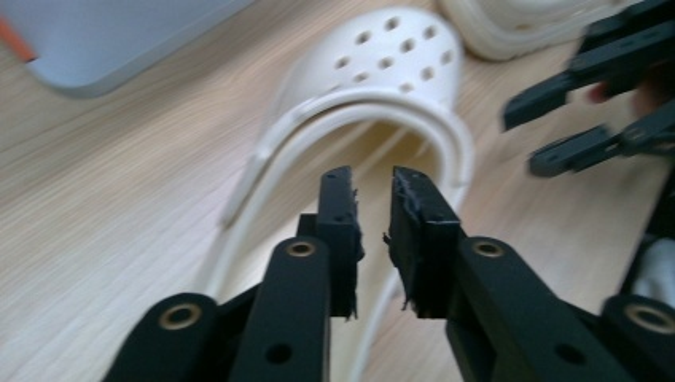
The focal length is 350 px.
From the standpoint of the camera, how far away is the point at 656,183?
307 millimetres

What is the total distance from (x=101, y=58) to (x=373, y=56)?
16.4 cm

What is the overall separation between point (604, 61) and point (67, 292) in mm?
312

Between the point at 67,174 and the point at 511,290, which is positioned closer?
the point at 511,290

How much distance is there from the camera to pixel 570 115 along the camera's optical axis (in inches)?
12.19

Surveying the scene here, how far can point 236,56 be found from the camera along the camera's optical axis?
0.244 metres

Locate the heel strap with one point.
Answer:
(351,120)

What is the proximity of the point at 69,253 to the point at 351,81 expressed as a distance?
0.174 m

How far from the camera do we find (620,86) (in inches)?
8.80

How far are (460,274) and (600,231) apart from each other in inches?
10.71

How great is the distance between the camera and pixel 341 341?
0.197 m

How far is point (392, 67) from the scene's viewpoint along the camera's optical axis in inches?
7.72

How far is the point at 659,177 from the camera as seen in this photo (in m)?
0.311

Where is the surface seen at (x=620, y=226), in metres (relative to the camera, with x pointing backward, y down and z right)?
(-0.280, 0.029, 0.231)

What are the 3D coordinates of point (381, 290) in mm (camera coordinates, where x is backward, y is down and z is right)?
(-213, 61, 27)

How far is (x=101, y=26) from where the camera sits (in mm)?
216

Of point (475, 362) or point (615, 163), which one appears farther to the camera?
point (615, 163)

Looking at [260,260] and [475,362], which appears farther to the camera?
[260,260]
